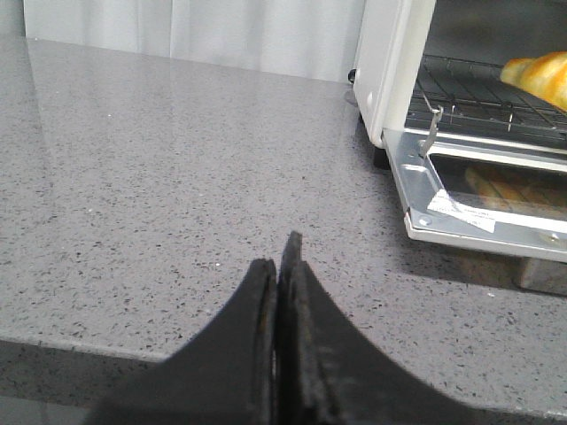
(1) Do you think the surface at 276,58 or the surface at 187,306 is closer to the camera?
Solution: the surface at 187,306
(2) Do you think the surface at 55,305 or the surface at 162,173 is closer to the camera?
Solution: the surface at 55,305
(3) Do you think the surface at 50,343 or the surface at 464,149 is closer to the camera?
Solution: the surface at 50,343
